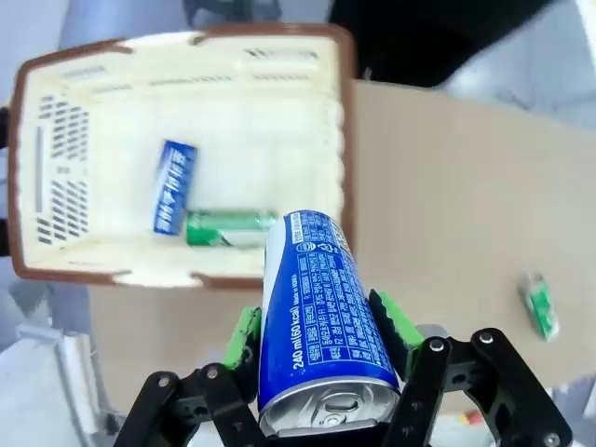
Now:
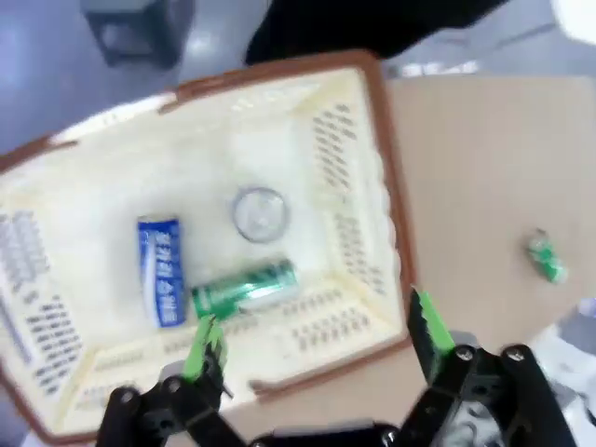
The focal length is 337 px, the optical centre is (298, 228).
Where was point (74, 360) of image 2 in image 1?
[73, 236]
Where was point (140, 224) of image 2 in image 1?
[166, 143]
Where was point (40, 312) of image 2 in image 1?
[64, 183]
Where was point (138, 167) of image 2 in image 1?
[182, 102]
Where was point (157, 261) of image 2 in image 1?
[169, 174]
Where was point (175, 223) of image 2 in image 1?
[193, 149]
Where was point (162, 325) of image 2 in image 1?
[155, 230]
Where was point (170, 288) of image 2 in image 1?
[172, 200]
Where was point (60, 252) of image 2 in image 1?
[99, 152]
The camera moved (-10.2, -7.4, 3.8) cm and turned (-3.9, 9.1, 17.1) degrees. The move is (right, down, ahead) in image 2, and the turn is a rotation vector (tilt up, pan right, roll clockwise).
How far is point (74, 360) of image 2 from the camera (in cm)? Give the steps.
In image 1: (73, 236)
Lens distortion: too large to triangulate
Depth by eye ≈ 33.3 cm
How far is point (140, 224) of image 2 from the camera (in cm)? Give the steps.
In image 1: (166, 143)
Lens distortion: too large to triangulate
Depth by eye ≈ 35.5 cm
